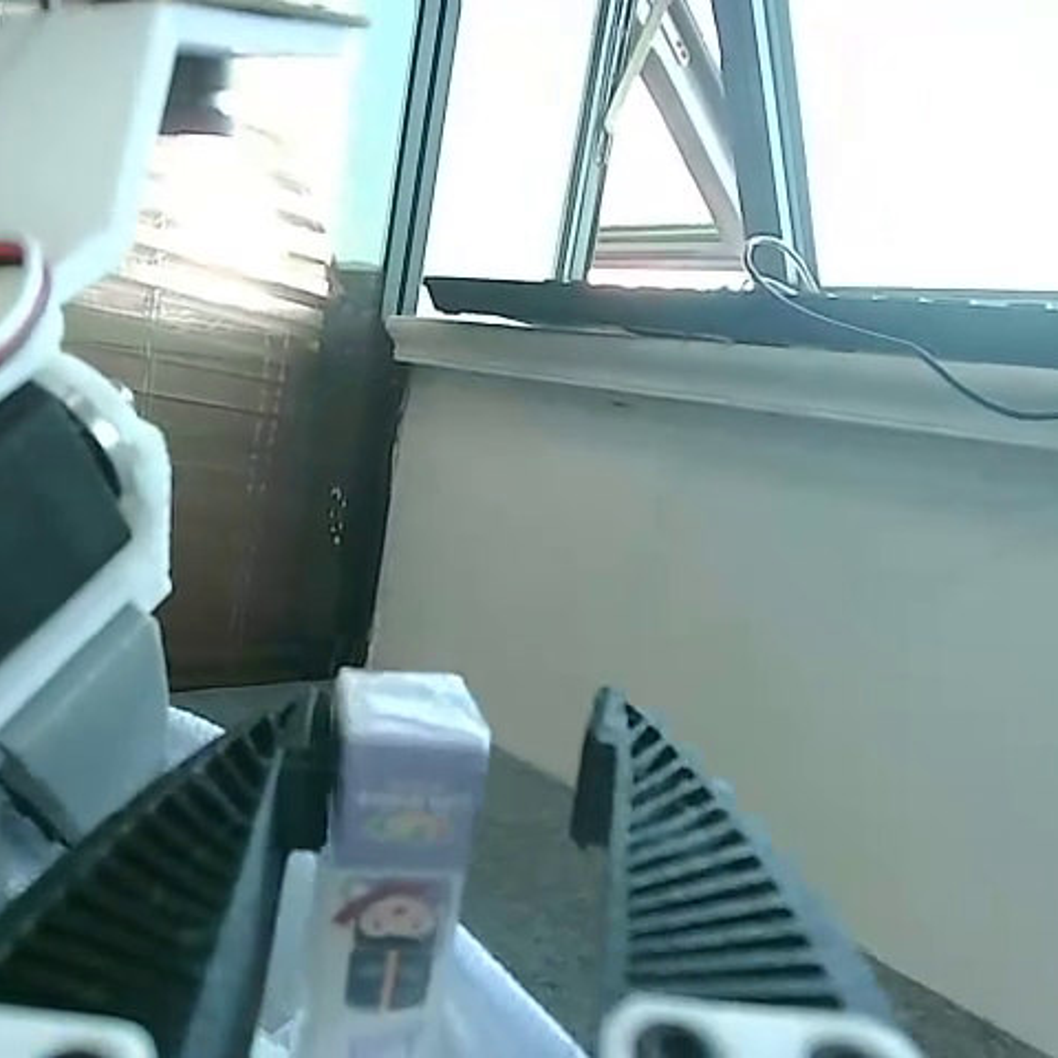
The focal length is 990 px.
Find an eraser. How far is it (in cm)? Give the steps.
Location: (406, 849)
Opposite edges: (321, 859), (463, 877)
Size in pixels = √((463 − 321)² + (877 − 859)²) = 143 px
True size ≈ 1.8 cm
Depth = focal length × true size ÷ size in pixels = 990 × 1.8 ÷ 143 = 12.5 cm
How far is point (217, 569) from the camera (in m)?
0.720
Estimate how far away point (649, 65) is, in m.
0.905
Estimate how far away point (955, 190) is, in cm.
74.6
